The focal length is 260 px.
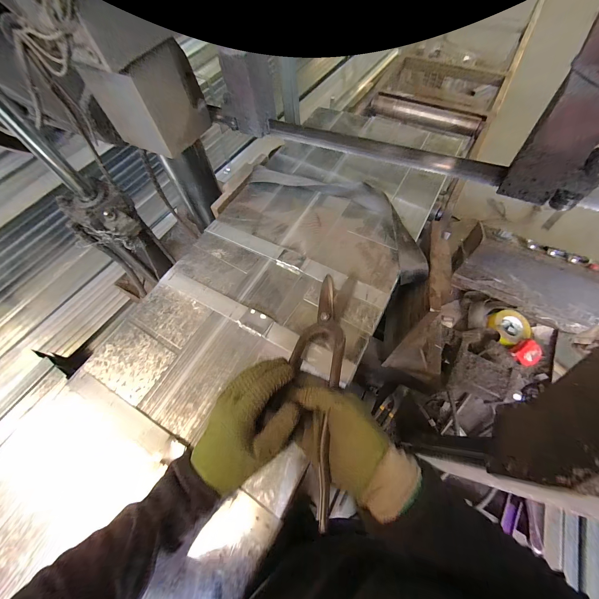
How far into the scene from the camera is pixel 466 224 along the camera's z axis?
161.4 centimetres

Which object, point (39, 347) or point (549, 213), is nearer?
point (39, 347)

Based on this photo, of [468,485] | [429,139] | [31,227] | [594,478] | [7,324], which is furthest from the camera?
[7,324]

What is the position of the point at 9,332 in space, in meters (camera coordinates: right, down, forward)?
(-1.489, 0.171, 1.331)

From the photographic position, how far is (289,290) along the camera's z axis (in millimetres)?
473

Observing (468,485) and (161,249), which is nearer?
(161,249)

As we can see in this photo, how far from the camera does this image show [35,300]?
1.39 metres

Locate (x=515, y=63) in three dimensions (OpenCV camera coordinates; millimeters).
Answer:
(1249, -1365, 1499)

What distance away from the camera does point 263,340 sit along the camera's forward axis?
425 millimetres

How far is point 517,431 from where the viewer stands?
319 millimetres

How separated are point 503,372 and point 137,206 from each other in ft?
5.72

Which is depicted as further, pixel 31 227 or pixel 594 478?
pixel 31 227

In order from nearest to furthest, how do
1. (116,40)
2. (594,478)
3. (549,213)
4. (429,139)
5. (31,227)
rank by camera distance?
(594,478) < (116,40) < (429,139) < (31,227) < (549,213)

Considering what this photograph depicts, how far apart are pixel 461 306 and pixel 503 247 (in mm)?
285

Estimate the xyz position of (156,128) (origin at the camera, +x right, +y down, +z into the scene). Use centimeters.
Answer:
(-28.8, -34.4, 52.2)

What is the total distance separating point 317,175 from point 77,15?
44.1 centimetres

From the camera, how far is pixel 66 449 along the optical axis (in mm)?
378

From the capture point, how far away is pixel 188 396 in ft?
1.31

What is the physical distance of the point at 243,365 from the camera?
0.41 metres

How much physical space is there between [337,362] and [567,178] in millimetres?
439

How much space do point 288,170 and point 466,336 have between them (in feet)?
2.89

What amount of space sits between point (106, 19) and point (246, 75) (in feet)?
0.75

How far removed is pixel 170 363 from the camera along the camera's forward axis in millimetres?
426
